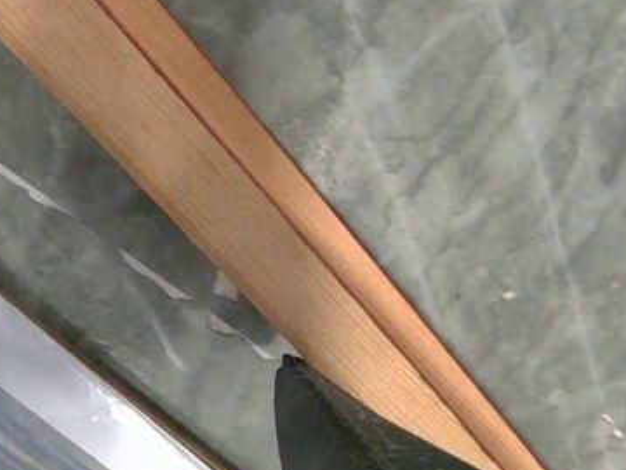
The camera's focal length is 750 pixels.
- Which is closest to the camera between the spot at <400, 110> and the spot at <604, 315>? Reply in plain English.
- The spot at <400, 110> is nearer the lens.
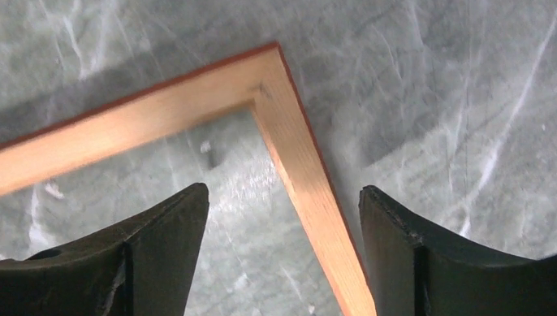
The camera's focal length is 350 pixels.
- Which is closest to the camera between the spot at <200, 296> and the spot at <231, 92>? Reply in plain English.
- The spot at <231, 92> is nearer the lens.
